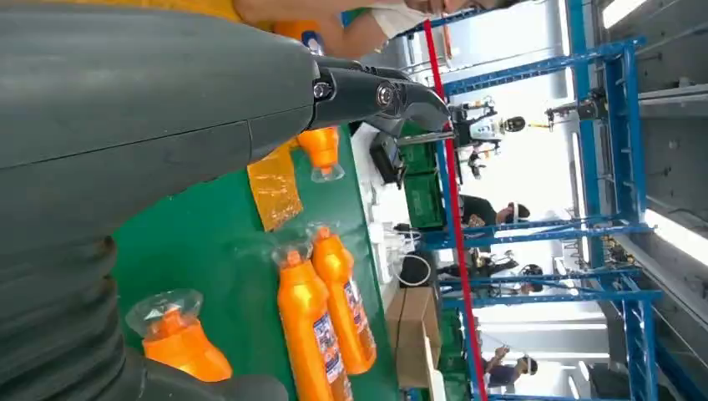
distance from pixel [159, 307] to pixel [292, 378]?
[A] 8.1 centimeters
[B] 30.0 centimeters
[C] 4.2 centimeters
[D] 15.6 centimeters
B
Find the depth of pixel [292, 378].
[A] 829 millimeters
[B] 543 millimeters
B
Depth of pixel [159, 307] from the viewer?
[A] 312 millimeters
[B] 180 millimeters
A
